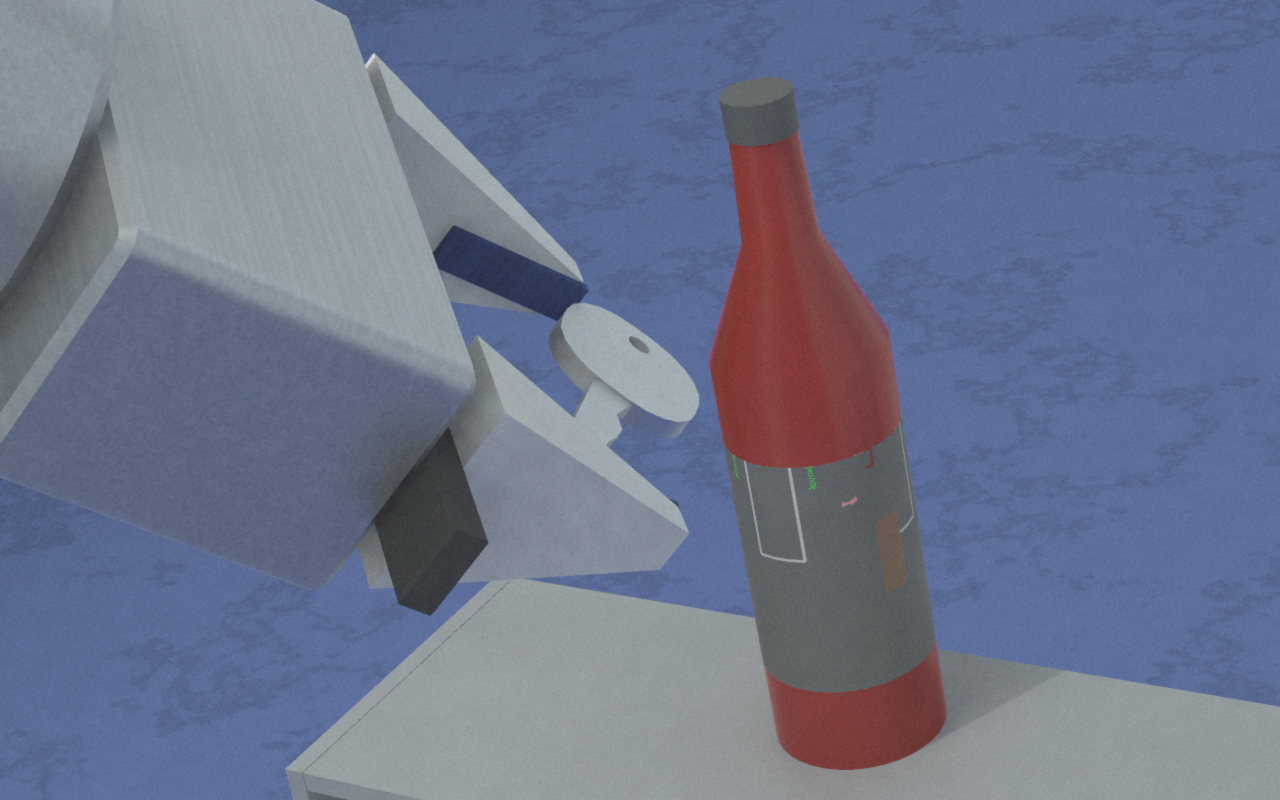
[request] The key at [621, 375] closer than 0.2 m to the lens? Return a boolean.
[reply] false
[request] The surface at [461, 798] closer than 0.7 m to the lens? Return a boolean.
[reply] false
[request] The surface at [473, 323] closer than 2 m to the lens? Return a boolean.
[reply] false
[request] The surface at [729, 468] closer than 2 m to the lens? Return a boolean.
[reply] true
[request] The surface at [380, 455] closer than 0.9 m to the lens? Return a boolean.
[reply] true
